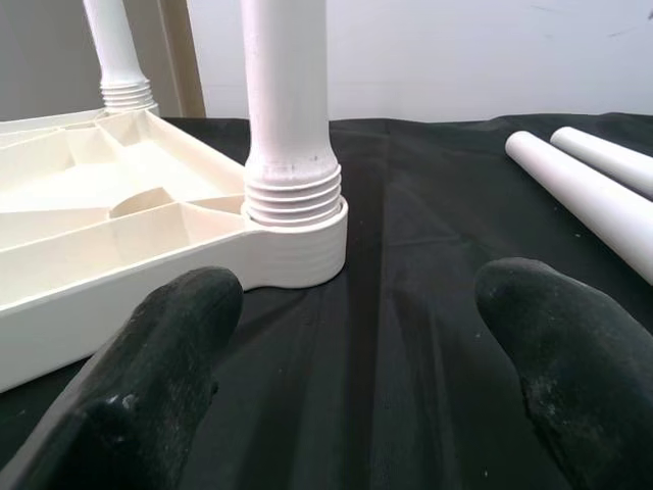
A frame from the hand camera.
**Between the surface at [286, 253] and the surface at [301, 384], what's the distance in inches?**
Around 2.5 inches, point to point.

**Work out how far the surface at [109, 231] is from the camera's viewpoint. Measure in inches.**
7.8 inches from the camera.

**Can you measure the surface at [172, 460] to the surface at [36, 247] in inches?**
Roughly 6.4 inches in a straight line.

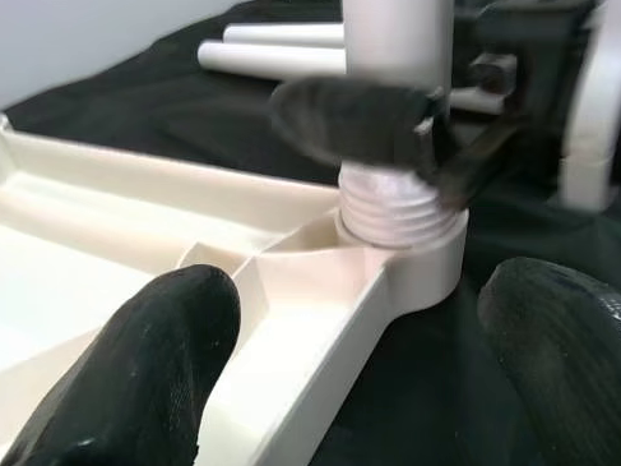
**Between the surface at [264, 351] and the surface at [460, 453], what's the distance in inches?**
Around 3.2 inches, point to point.

**Work out how far the surface at [323, 373] is from the camera's viewpoint. Measure in inches.**
6.2 inches from the camera.

**Can you measure the surface at [115, 54] to the surface at [323, 373] in inches?**
Roughly 22.5 inches in a straight line.

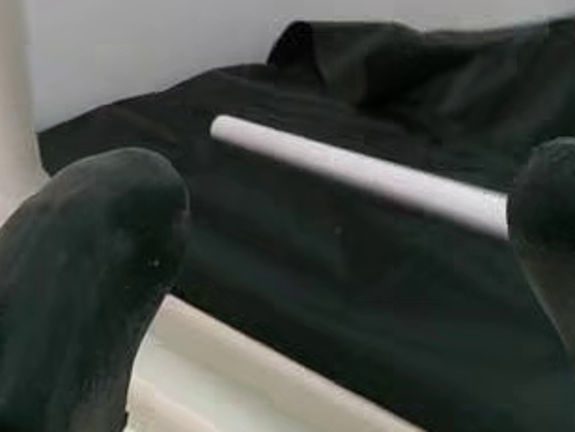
**Between the surface at [111, 311] and the surface at [232, 416], what's the distance in inches?**
Around 11.7 inches, point to point.

**Work out how far the surface at [232, 416] is from the camera's viewpoint. Measure in inches.**
14.2 inches from the camera.

**Can you measure the surface at [111, 341] to the surface at [555, 148] in inches?**
Roughly 2.3 inches in a straight line.

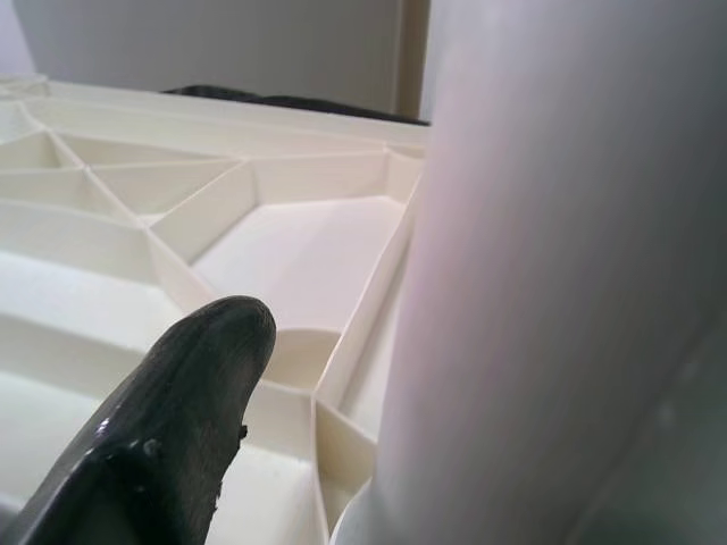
**Between the surface at [228, 368] and the surface at [268, 214], what's the distance in inches?**
Around 8.4 inches, point to point.

**Work out how far the surface at [228, 368] is from the camera's viewpoint. Measure in inches.**
3.0 inches from the camera.

**Can you measure the surface at [261, 192] to the surface at [161, 349] in inches?**
Roughly 9.0 inches in a straight line.

